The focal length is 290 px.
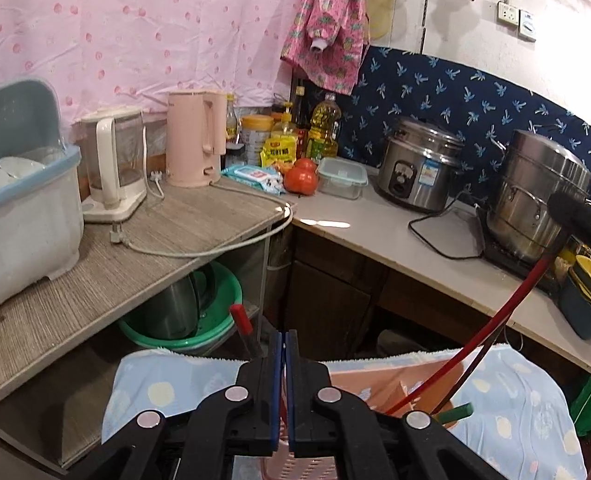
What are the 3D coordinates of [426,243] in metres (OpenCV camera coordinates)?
(0.329, 0.004, 0.664)

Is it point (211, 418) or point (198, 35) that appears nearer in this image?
point (211, 418)

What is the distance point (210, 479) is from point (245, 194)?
0.66 metres

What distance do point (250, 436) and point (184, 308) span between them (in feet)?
2.11

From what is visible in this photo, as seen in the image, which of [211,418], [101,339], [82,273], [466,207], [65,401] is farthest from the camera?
[466,207]

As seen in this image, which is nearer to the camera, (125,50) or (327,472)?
(327,472)

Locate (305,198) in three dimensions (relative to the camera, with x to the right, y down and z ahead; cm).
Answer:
(2.8, -11.4, 77.5)

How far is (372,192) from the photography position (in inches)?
35.24

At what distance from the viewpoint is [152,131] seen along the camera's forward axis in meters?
0.67

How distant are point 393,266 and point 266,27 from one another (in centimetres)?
92.9

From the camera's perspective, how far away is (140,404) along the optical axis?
0.852ft

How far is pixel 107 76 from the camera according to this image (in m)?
0.47

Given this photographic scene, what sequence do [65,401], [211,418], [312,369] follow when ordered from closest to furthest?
[211,418]
[312,369]
[65,401]

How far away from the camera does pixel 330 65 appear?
958 mm

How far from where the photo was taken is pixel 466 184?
3.142ft

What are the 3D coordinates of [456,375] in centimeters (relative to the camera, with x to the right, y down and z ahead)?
(16.2, 13.0, 22.6)

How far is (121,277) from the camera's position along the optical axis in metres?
0.37

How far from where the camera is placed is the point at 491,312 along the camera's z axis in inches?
18.87

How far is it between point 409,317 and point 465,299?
0.22 meters

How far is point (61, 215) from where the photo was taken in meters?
0.30

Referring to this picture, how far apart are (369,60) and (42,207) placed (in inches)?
44.33

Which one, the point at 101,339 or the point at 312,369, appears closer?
the point at 312,369

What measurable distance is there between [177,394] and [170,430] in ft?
0.92
